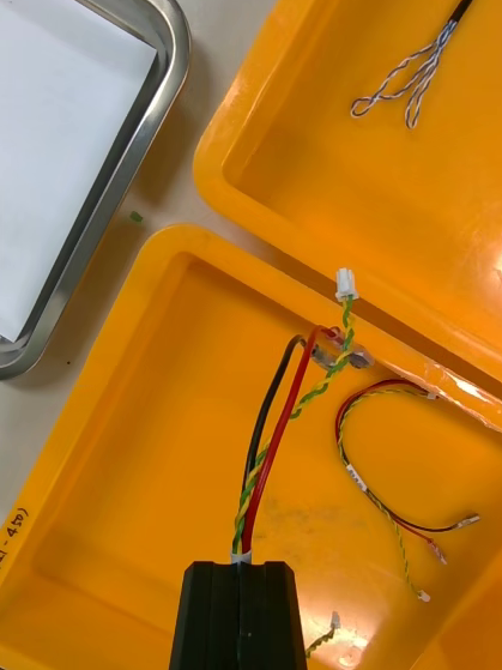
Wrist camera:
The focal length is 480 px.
[request] Looking at this photo, what's the depth of pixel x=469, y=556 in cm?
[reply] 35.0 cm
[request] For this image, determine the depth of pixel x=289, y=489. Give it in cm.
[reply] 34.0 cm
[request] Estimate depth: pixel x=221, y=2. Give it in cm.
[reply] 28.7 cm
[request] is the camera less than 10 cm away from pixel x=163, y=7
(Y/N)
[reply] N
[request] Tell me the distance from the viewpoint to pixel x=231, y=470. Give it in cm.
[reply] 33.8 cm
[request] From the camera's point of view, is pixel x=367, y=511 more than 10 cm away? (Y/N)
[reply] Y
[request] Based on this photo, what's the distance between pixel x=231, y=470 and pixel x=163, y=7 in cm?
[reply] 28.8 cm
[request] What's the z-distance of pixel x=18, y=189 from the camera in cm?
[reply] 30.3 cm
